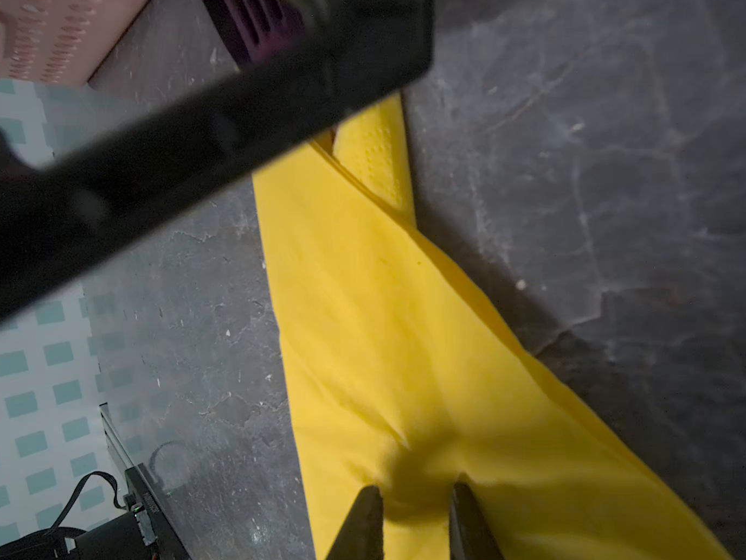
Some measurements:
Taken left-right from the claw, the pink basket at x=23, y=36 is located 8.1 in left.
Along the gripper's pointing direction, the pink basket lies ahead of the fingertips by 6.8 in.
Looking through the wrist camera, the vertical separation between the gripper's forward line and the pink basket is 4.7 in up.
